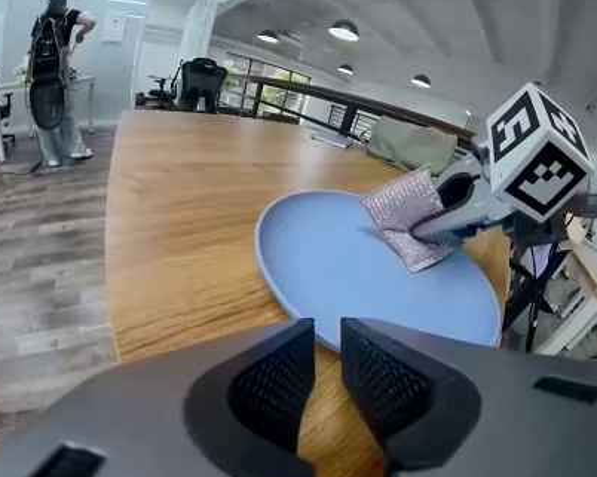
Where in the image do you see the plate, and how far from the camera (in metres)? (x=351, y=266), 0.23 m
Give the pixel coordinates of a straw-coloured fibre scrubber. Straw-coloured fibre scrubber not found.
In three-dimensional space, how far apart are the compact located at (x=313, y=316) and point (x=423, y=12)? Not in the image.
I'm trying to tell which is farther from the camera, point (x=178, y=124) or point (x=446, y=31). Point (x=446, y=31).
